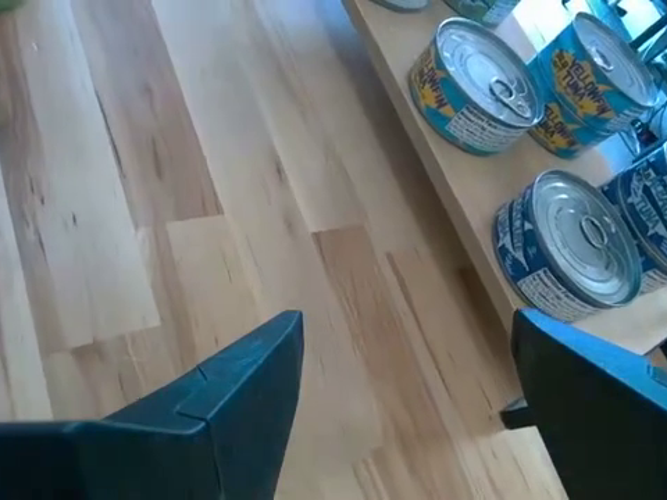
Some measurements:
[INFO] distance from fingertips to the tuna can at pixel (x=478, y=102): 19.1cm
[INFO] L/R offset from the jaws to the tin at pixel (x=562, y=132): right 12.6cm
[INFO] end effector approach offset of the tin at pixel (x=562, y=132): 24.0cm
